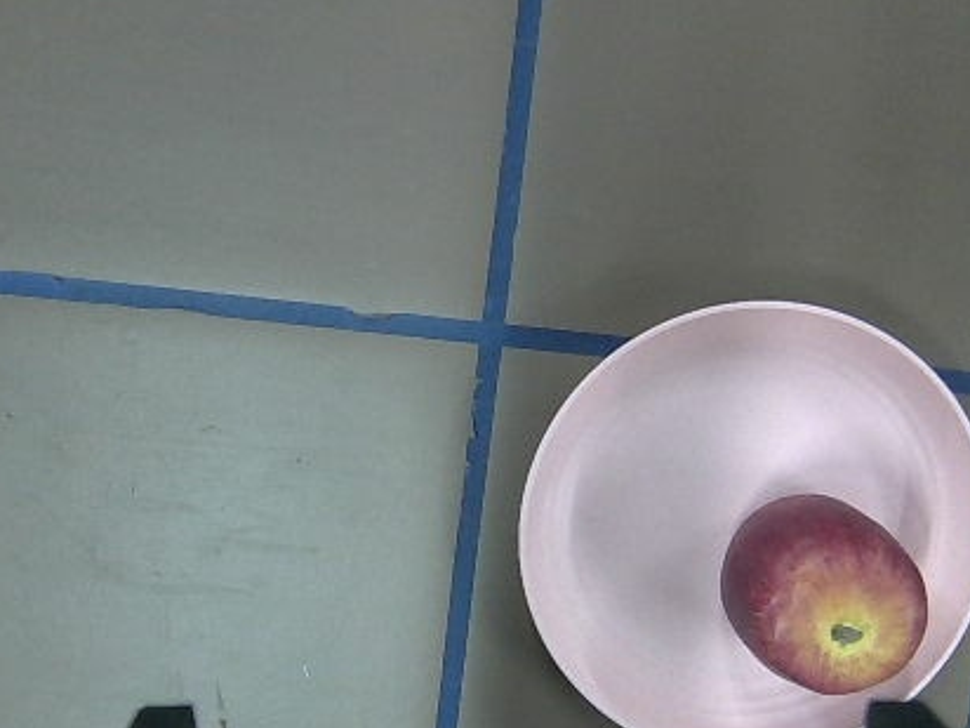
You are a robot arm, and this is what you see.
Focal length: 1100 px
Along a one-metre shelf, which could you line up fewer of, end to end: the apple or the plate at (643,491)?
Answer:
the plate
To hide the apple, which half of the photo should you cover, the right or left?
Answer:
right
